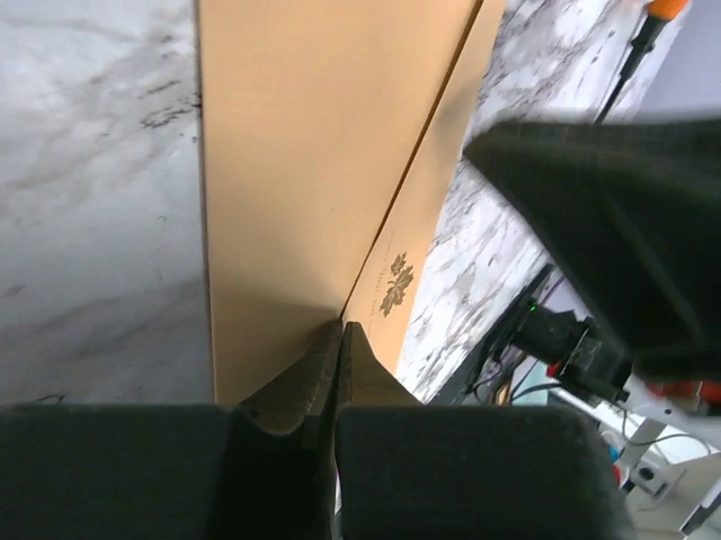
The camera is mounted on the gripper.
For this image, determine the depth of the spot at (428, 362). Answer: 0.304 m.
How far is the spot at (225, 232) from where the picture was taken? Answer: 0.091 m.
depth from camera for the spot at (178, 399) Answer: 0.106 m.
